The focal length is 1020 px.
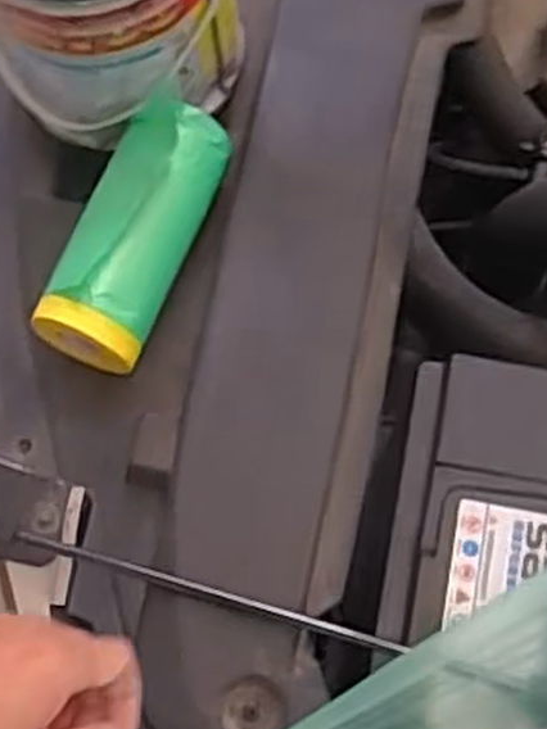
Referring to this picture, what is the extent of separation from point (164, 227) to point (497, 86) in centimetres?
28.9

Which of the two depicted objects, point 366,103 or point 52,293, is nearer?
point 52,293

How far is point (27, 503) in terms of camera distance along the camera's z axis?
0.639m

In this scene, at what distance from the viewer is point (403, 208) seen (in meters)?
0.672

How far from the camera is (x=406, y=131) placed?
2.256ft

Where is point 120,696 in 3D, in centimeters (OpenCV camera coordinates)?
(-7.4, 16.1, 47.8)

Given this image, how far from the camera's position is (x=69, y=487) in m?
0.632

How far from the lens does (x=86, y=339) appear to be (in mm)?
605

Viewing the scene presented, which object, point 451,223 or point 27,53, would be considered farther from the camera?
point 451,223

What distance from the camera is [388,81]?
70.9 centimetres

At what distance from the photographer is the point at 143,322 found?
0.622 metres

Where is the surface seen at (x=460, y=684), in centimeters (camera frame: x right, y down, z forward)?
(10.0, 17.2, 54.0)

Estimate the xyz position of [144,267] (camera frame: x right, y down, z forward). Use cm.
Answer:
(-7.8, -5.8, 61.7)

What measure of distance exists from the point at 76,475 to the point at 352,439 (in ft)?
0.579

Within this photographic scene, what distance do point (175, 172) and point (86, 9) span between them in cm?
10.2

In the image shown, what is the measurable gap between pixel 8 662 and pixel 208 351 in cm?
27.7

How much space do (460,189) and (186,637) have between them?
50.5 centimetres

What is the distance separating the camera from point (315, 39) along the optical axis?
2.386 feet

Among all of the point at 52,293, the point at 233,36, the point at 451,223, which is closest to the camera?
the point at 52,293

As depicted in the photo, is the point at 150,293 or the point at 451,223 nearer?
the point at 150,293

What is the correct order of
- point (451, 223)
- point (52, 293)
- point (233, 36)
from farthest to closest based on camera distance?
point (451, 223) > point (233, 36) > point (52, 293)

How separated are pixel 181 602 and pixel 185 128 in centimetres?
28.8

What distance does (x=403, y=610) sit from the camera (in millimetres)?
600
